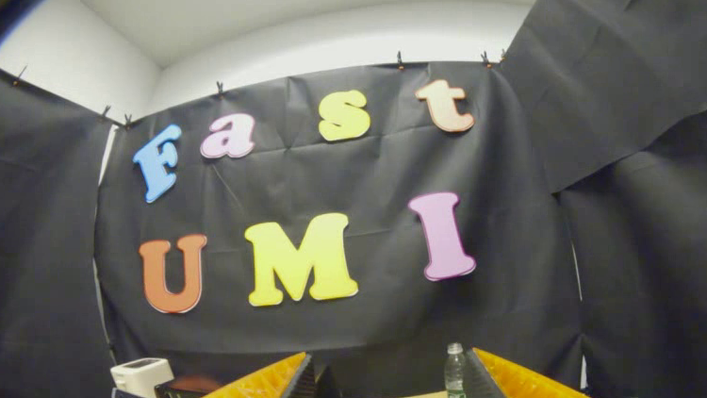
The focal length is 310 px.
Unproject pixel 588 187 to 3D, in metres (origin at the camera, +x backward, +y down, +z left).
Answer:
(-0.736, -0.068, -0.719)

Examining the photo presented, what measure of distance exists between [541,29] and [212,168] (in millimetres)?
1410

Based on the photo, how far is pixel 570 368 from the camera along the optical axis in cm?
69.0

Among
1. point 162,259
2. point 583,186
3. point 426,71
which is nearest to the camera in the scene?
point 583,186

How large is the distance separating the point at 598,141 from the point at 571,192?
0.790 feet

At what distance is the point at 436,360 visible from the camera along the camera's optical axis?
78.0 centimetres

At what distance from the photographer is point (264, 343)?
0.85 meters

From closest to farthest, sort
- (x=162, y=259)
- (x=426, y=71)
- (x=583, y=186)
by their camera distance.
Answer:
1. (x=583, y=186)
2. (x=162, y=259)
3. (x=426, y=71)

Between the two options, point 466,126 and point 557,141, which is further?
point 466,126

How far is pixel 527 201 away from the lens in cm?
93.8

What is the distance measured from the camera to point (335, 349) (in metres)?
0.83

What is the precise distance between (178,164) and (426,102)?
1083 millimetres

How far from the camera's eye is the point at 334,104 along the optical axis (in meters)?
1.23

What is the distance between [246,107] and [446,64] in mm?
936

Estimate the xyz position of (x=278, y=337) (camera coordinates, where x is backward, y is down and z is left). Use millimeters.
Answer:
(-858, 487, 251)

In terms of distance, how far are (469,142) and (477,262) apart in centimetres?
50.0

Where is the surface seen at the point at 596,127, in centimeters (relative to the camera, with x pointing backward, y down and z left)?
(-66.3, -27.2, -69.9)

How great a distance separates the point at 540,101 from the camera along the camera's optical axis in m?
0.93

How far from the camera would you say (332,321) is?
866 millimetres

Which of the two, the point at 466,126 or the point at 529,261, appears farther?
the point at 466,126

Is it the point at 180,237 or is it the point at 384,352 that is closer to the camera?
the point at 384,352

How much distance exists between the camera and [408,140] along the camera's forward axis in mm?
1100

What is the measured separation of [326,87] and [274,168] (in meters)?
0.49
